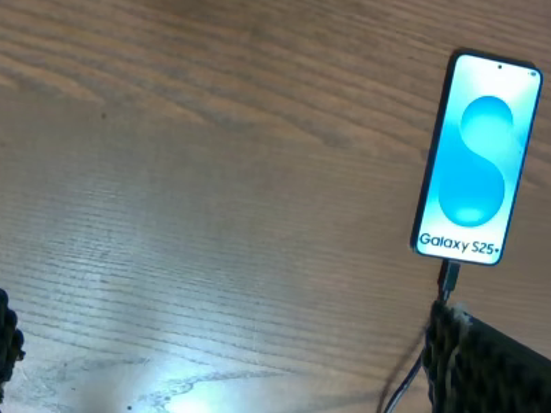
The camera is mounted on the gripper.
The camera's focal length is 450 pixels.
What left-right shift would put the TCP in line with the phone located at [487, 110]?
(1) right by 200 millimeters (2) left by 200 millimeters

(1) right by 200 millimeters

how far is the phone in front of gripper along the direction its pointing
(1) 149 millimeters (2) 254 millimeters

(2) 254 millimeters

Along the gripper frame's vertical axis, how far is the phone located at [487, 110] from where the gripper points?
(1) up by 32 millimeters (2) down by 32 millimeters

(2) down by 32 millimeters

